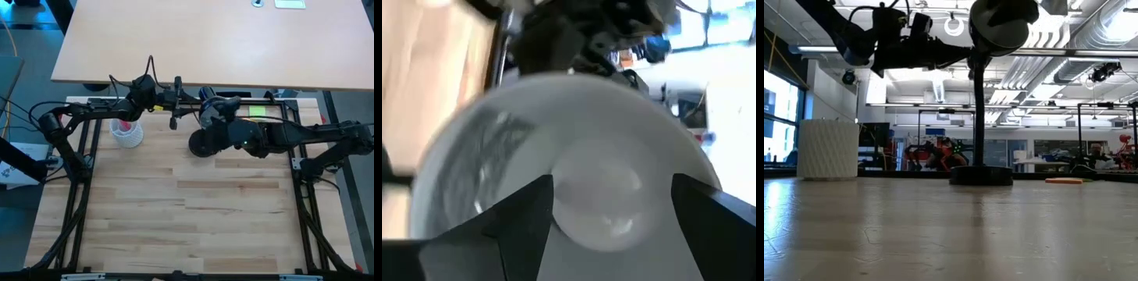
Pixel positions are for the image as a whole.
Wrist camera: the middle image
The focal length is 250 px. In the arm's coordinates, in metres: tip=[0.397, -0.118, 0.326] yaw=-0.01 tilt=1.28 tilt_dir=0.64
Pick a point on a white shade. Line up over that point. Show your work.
White shade: pixel (478, 156)
Spot straight below the gripper: (508, 187)
Error right in the picture ≈ -0.017 m
Error up in the picture ≈ 0.013 m
Picture right, in the arm's axes = (cos(yaw), sin(yaw)) = (cos(-0.01), sin(-0.01)) = (1.000, -0.010)
Picture up, in the arm's axes = (-sin(yaw), cos(yaw)) = (0.010, 1.000)
Move = error right × picture right + error up × picture up = -0.017 × (1.000, -0.010) + 0.013 × (0.010, 1.000) = (-0.017, 0.013) m
Target = tip + move = (0.397, -0.118) + (-0.017, 0.013) = (0.380, -0.105) m
Length of the move = √((-0.017)² + 0.013²) = 0.021 m
Lined up to begin with (within 0.02 m)? 0.021 ≥ 0.02, so no
